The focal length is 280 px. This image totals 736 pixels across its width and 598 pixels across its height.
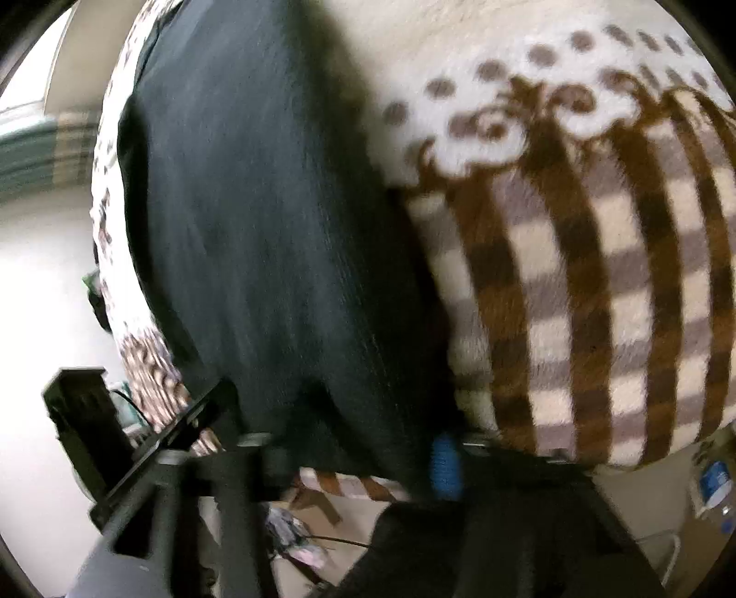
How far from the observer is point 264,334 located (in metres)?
0.138

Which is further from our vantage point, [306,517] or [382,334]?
[306,517]

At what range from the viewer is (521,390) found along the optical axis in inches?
3.67

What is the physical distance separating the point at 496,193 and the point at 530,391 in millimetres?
73

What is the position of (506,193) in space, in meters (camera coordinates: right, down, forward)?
(0.046, -0.038, 0.079)

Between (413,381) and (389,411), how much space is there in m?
0.014

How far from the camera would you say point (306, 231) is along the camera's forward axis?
0.095 metres

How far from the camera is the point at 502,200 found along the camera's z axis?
8.0 centimetres

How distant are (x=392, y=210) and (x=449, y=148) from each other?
3.1 cm

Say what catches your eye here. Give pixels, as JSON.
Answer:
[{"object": "bottle", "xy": [712, 478]}]

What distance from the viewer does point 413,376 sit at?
9.8cm

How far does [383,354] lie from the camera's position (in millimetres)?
94

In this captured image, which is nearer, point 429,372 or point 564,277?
point 564,277

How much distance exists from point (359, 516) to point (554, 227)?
1.502 metres

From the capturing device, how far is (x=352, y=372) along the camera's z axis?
0.099m

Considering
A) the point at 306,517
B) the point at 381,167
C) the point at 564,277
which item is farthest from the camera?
the point at 306,517

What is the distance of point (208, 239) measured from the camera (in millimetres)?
147

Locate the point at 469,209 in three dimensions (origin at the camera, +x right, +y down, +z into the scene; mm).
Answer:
(35, -34, 87)
